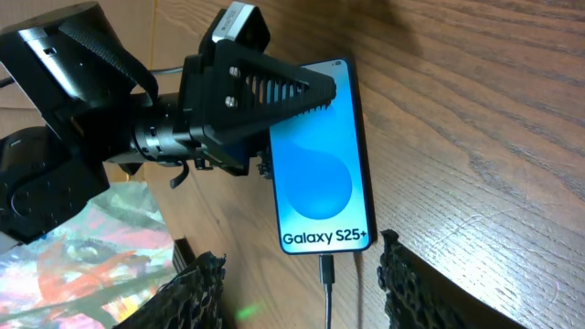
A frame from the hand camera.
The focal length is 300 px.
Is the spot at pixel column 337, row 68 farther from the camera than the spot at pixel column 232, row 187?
No
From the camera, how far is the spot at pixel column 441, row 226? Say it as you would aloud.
Nineteen centimetres
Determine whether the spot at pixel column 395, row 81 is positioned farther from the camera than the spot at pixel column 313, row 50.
No
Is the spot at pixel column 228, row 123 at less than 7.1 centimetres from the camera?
No
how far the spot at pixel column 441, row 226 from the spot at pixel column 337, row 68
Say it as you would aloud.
Fourteen centimetres
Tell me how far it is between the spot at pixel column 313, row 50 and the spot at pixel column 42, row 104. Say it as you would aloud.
Twenty-two centimetres
